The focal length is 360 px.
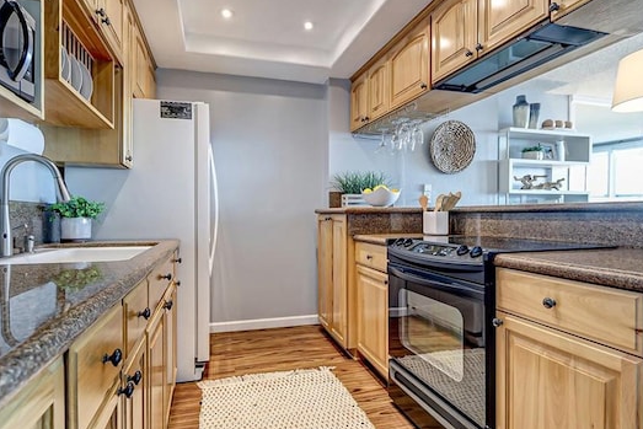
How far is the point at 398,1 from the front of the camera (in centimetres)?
228

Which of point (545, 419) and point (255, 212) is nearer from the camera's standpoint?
point (545, 419)

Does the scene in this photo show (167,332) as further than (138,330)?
Yes

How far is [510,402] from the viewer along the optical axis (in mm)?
1270

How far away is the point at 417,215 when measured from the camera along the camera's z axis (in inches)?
113

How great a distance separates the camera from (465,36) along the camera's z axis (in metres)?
2.04

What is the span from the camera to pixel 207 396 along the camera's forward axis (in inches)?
83.6

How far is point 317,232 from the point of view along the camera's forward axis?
3.51 m

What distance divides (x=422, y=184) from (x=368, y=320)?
1.62 metres

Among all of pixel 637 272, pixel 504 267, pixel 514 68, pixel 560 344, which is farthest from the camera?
pixel 514 68

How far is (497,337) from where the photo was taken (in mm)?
1326

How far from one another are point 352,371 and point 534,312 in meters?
1.58

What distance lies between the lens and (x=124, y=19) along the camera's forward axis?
81.1 inches

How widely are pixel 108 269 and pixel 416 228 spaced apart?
7.55ft

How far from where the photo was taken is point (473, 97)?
2638mm

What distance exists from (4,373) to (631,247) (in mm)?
1859

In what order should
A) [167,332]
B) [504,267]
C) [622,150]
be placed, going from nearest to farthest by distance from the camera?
[504,267], [167,332], [622,150]

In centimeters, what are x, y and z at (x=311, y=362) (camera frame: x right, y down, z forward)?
(-7, 108, 264)

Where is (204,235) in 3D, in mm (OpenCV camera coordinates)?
(-764, 136, 2346)

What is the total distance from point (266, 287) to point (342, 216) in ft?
3.82

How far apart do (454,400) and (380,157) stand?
239cm

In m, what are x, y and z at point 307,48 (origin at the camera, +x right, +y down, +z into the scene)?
(-0.12, -1.46, 3.18)

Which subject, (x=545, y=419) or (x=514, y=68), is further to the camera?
(x=514, y=68)
